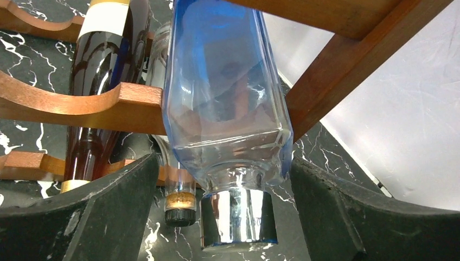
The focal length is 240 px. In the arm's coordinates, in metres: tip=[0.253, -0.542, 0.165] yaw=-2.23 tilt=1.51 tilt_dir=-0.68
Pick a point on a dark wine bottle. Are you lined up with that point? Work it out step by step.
Dark wine bottle: at (103, 76)
Spot straight below the gripper: (222, 160)
Offset right in the picture ≈ -0.108 m
Offset up in the picture ≈ 0.116 m
Picture right, in the arm's axes = (cos(yaw), sin(yaw)) = (cos(-2.23), sin(-2.23)) = (-0.612, -0.790)
Picture up, in the arm's axes = (-sin(yaw), cos(yaw)) = (0.790, -0.612)
Move = offset right × picture right + offset up × picture up = -0.108 × (-0.612, -0.790) + 0.116 × (0.790, -0.612) = (0.158, 0.014) m
Target = tip + move = (0.253, -0.542) + (0.158, 0.014) = (0.411, -0.528) m
Distance to move = √(0.158² + 0.014²) = 0.159 m
Lined up (within 0.02 m)? 0.159 ≥ 0.02, so no
